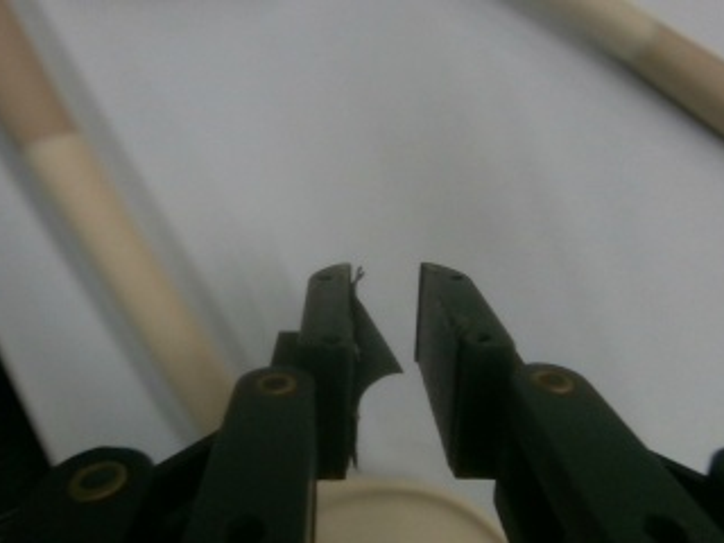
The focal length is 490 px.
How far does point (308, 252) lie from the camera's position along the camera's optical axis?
0.152 metres

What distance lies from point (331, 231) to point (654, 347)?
138 mm

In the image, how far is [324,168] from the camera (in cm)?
15.6

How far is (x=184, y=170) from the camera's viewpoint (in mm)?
141

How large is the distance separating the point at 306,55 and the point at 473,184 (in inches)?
2.80

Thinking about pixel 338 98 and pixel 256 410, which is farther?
pixel 338 98

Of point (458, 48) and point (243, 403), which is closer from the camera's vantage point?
point (243, 403)

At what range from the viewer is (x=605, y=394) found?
7.38 inches

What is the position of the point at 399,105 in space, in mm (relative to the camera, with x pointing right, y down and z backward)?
(12, -56, -166)

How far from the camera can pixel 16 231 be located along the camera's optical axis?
4.93 inches

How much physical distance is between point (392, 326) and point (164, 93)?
0.324 feet

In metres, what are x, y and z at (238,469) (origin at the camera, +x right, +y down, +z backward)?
(-0.014, 0.023, -0.056)

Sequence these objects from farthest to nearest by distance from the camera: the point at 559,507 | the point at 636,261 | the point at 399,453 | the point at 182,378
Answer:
the point at 636,261, the point at 399,453, the point at 182,378, the point at 559,507

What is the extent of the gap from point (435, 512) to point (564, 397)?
10.4cm

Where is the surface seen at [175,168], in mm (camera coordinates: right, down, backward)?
(-54, -30, -140)

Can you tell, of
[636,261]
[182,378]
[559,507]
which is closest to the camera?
[559,507]

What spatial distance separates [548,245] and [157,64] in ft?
0.473

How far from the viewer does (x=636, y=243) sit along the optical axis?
0.650ft

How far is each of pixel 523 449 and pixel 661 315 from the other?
163 mm

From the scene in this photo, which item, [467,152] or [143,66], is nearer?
[143,66]

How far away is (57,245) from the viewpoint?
0.128 metres

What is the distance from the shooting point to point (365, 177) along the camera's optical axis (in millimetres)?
160

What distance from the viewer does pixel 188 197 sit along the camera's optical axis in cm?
14.1
